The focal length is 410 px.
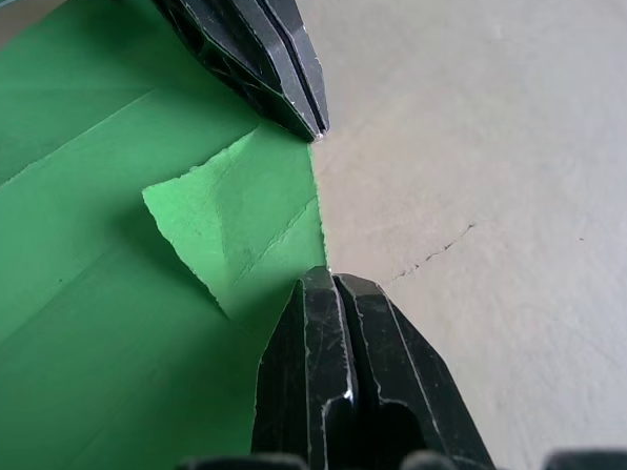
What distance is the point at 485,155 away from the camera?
0.132m

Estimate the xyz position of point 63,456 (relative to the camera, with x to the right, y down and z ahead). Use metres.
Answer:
(-0.053, 0.047, 0.085)

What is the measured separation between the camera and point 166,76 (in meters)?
0.132

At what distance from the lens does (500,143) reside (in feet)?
0.442

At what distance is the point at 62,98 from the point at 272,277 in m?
0.087

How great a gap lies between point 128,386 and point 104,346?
12 millimetres

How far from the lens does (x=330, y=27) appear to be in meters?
0.150

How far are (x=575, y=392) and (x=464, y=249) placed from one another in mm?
44

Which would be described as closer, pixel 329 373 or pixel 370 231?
pixel 329 373

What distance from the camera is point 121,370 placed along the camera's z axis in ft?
0.307

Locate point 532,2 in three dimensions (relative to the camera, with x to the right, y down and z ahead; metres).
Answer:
(0.092, -0.097, 0.172)

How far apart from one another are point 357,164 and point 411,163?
1.7cm

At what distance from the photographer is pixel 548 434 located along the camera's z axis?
0.315 ft

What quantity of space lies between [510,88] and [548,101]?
14 millimetres

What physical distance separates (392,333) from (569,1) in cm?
18.3

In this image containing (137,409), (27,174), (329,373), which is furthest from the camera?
(27,174)

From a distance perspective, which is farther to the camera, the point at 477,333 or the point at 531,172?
the point at 531,172

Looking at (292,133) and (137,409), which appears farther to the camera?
(292,133)

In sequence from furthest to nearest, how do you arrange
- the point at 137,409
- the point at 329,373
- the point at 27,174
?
1. the point at 27,174
2. the point at 137,409
3. the point at 329,373

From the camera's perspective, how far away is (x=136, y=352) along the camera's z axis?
0.096 metres

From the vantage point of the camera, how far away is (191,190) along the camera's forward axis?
0.115 m

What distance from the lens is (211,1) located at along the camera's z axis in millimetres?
107

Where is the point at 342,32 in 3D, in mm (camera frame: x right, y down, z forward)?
(11, -74, 150)
